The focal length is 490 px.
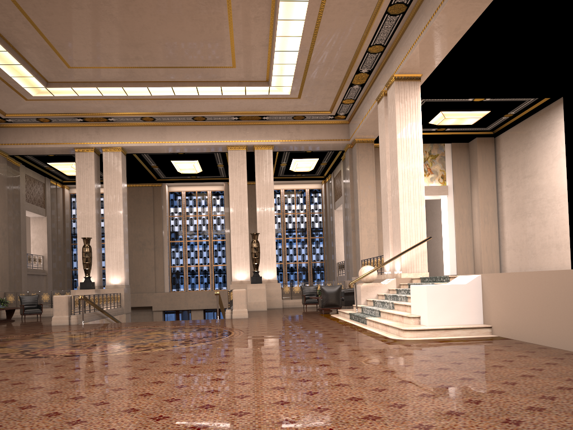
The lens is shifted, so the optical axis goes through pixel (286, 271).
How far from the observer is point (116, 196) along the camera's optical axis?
1882cm

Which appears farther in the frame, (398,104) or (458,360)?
(398,104)

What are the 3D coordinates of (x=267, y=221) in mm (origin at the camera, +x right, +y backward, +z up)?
(-752, -19198, 1953)

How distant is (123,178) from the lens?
19054 mm

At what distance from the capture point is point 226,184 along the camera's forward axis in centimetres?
2589

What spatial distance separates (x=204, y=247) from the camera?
86.3ft

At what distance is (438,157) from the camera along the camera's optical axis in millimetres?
19809

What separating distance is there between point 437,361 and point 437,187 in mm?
15434

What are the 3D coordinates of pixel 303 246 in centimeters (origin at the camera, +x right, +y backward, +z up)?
(92, -2667, 135)

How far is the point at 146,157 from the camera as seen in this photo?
21.0 m

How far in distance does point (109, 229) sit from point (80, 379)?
14.7 meters

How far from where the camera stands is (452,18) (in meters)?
10.3

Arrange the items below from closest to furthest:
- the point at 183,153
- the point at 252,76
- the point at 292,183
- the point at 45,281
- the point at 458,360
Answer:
the point at 458,360, the point at 252,76, the point at 183,153, the point at 45,281, the point at 292,183

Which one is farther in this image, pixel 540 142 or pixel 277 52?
pixel 540 142

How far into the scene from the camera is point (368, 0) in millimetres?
11245

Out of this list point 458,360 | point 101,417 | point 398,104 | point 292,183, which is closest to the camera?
point 101,417

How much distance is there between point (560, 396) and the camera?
3.68m

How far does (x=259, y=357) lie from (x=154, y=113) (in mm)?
14326

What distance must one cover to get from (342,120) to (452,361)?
15.5 meters

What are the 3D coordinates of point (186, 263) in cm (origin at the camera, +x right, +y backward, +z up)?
(-530, -2618, 44)

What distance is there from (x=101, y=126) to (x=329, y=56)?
9.50 meters

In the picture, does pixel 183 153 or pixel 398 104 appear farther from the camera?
pixel 183 153

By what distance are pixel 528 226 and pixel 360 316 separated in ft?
31.5
